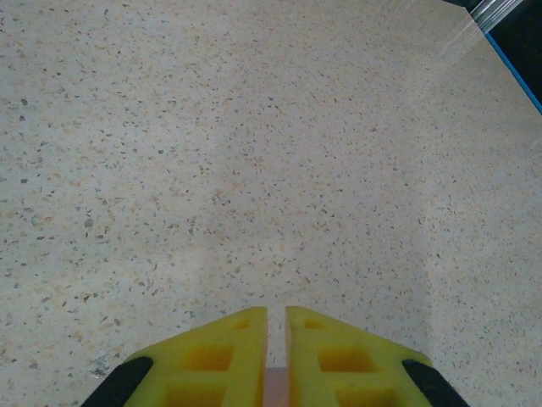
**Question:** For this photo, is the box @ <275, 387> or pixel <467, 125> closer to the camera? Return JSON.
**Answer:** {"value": "box @ <275, 387>"}

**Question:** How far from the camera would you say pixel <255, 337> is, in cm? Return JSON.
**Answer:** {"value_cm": 7.1}

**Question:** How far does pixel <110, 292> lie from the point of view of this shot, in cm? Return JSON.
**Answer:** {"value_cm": 16.5}

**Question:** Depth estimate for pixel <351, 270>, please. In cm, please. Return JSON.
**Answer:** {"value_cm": 23.2}

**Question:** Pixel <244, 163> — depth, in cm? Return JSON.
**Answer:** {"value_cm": 23.6}

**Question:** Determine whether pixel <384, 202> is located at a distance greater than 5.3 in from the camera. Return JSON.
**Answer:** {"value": true}

